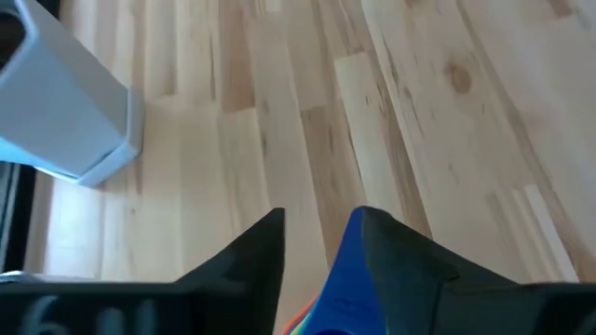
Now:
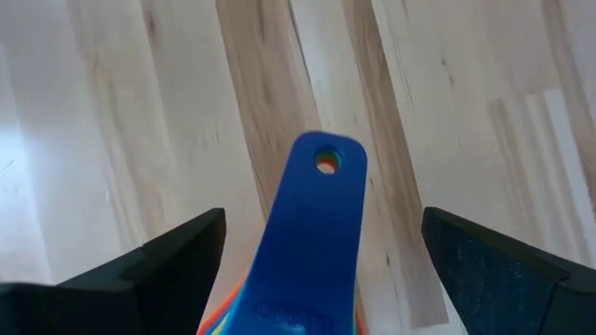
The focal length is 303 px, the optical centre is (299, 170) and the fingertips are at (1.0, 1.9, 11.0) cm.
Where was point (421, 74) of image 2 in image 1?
[435, 174]
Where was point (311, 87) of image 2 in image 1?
[361, 180]
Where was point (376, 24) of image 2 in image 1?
[403, 141]
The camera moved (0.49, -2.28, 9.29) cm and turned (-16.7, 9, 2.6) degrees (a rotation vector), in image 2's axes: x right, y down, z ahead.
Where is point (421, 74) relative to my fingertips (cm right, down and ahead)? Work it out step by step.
Match in image 1: (435, 174)
Lens distortion: small
With the camera's turn undone = (435, 174) rotated by (16.7, -9, -2.6) degrees = (383, 80)
Parallax in x = 383 − 421 = -38 px
Pixels from centre = 383 − 299 = 84 px
Depth = (focal length × move right − pixels from centre × move ahead) / parallax = (303 × 0.49 − 84 × 9.29) / (-38) = (148.47 − 780.36) / (-38) = -631.89 / (-38) = 16.6 cm
Right of the camera = (x − centre x) × depth / focal length = (421 − 299) × 16.6 / 303 = 6.7 cm
Down from the camera = (y − centre y) × depth / focal length = (74 − 170) × 16.6 / 303 = -5.3 cm
From the fingertips = (right, down, depth) − fingertips = (6.7, -5.3, 16.6) − (1.0, 1.9, 11.0) = (5.7, -7.2, 5.6) cm
Between the fingers? no
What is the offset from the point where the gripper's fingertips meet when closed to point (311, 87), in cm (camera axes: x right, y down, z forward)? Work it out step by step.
Match in image 1: (361, 180)
Lens distortion: small
With the camera's turn undone = (361, 180) rotated by (16.7, -9, -2.6) degrees = (312, 89)
Parallax in y = 89 − 87 = 2 px, too small to triangulate
Estimated depth ≈ 17.3 cm
Right of the camera = (x − centre x) × depth / focal length = (311 − 299) × 17.3 / 303 = 0.7 cm
Down from the camera = (y − centre y) × depth / focal length = (87 − 170) × 17.3 / 303 = -4.7 cm
From the fingertips = (right, down, depth) − fingertips = (0.7, -4.7, 17.3) − (1.0, 1.9, 11.0) = (-0.3, -6.6, 6.3) cm
Between the fingers? no
